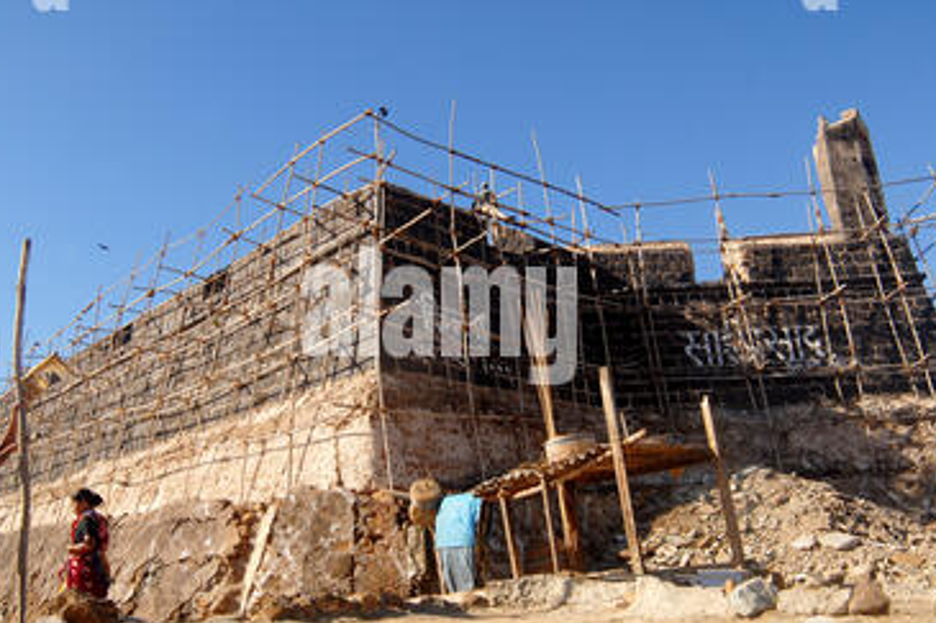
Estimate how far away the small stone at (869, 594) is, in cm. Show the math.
Opposite edges: (848, 600), (890, 600)
True size ≈ 32.4 cm
Size in pixels = 890 - 848 = 42 px
Focal length ≈ 730 px
Depth = focal length × true size / size in pixels = 730 × 32.4 / 42 = 563.1 cm
